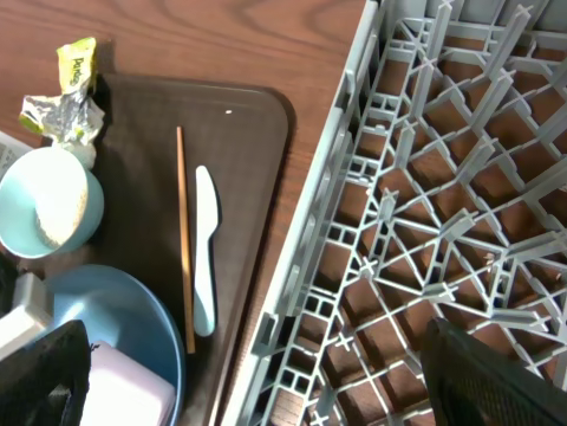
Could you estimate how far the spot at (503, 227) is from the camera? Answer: roughly 33.7 centimetres
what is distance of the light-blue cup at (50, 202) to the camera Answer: roughly 43.1 centimetres
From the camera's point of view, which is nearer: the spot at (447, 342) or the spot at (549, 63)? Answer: the spot at (447, 342)
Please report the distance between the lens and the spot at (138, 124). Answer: roughly 44.4 centimetres
